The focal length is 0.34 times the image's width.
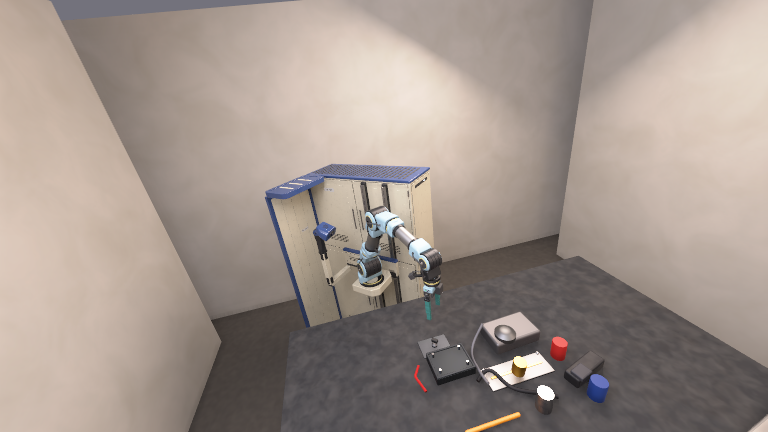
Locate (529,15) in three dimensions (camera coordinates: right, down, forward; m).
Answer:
(1.259, -1.734, 2.454)

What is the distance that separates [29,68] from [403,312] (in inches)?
83.88

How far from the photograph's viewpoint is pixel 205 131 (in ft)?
7.32

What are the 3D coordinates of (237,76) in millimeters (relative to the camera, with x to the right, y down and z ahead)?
(-1106, -1053, 2142)

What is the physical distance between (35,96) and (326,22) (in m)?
1.71

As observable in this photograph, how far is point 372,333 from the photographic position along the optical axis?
1.36 metres

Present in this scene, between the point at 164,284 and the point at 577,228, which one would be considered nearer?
the point at 164,284

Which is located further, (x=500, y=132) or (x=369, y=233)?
(x=500, y=132)

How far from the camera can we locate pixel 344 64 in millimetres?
2274

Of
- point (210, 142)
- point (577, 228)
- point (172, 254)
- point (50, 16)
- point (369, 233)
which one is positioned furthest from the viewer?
point (577, 228)

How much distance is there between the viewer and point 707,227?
1.79m

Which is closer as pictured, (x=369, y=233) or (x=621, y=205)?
(x=369, y=233)

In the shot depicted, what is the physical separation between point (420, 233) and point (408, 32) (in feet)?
5.63

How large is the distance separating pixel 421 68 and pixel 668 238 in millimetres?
2255

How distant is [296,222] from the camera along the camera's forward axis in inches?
70.92

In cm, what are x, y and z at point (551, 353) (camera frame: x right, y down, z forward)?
(66.7, 54.8, 113.0)

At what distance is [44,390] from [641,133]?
3.57 metres

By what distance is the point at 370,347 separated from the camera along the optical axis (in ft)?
4.21

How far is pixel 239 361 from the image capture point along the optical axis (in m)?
2.35

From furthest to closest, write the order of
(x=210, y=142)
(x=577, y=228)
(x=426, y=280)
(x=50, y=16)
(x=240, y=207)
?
(x=577, y=228)
(x=240, y=207)
(x=210, y=142)
(x=50, y=16)
(x=426, y=280)

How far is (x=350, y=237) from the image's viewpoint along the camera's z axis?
1.85m

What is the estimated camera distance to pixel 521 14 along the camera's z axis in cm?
243.6

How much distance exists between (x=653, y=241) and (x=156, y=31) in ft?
12.67
